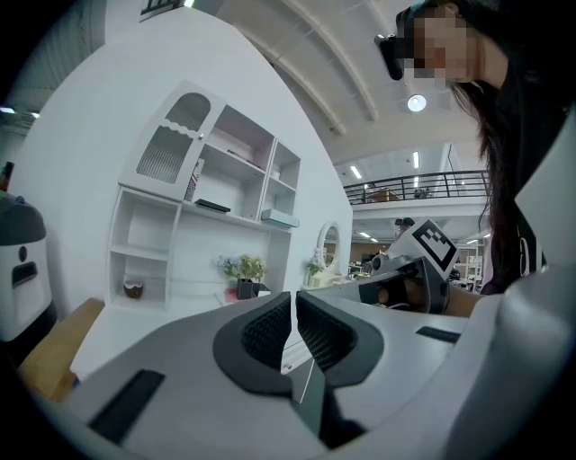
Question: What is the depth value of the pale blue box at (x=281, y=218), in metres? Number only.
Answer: 0.81

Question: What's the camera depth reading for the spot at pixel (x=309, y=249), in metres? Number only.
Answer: 1.55

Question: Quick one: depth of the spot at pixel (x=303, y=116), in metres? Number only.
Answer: 1.55

